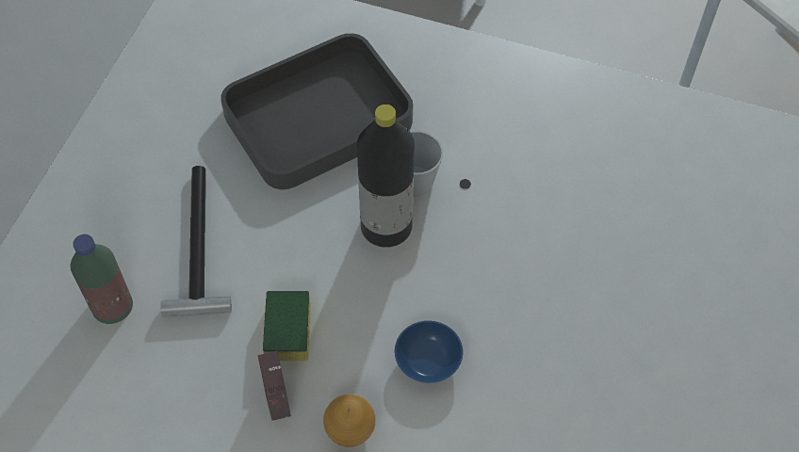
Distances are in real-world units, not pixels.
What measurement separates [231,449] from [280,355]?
0.162m

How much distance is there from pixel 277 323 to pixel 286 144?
37.6cm

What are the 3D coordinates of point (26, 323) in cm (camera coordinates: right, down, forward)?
(-59.9, 15.7, 176.8)

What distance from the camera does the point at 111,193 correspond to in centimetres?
190.2

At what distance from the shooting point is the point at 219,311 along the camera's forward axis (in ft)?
5.788

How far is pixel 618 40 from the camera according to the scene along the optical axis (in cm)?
296.6

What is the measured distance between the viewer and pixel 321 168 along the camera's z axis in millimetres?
1911

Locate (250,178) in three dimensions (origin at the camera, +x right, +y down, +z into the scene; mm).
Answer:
(-261, -83, 1920)

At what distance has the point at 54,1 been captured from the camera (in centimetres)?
303.0

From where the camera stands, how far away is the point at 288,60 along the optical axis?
6.566 feet

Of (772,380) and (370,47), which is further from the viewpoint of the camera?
(370,47)

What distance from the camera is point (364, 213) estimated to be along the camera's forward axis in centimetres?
179.1

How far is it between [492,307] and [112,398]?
616mm

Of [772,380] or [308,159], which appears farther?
[308,159]

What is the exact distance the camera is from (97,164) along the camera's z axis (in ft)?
6.345

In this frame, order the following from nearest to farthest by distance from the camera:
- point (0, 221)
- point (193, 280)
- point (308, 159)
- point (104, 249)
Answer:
point (104, 249) < point (193, 280) < point (308, 159) < point (0, 221)

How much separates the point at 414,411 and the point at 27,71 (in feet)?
5.627
